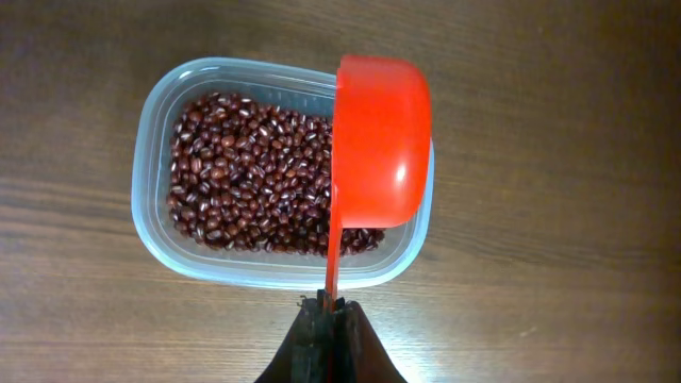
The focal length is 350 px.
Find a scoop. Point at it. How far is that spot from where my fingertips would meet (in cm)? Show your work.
Where the fingertips would meet: pixel (336, 318), depth: about 9.5 cm
Scoop: pixel (381, 107), depth: about 9.6 cm
Forward = object depth - fingertip depth = 9.6 - 9.5 = 0.1 cm
Right of the fingertips: about 1.2 cm
Down from the fingertips: about -5.8 cm
Straight-line distance = sqrt(forward^2 + right^2 + down^2) = sqrt(0.1^2 + 1.2^2 + (-5.8)^2) = 5.9 cm
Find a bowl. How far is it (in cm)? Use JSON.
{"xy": [296, 88], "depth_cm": 19.6}
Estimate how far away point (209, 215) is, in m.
0.20
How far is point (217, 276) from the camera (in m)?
0.18
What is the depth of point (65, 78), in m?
0.22
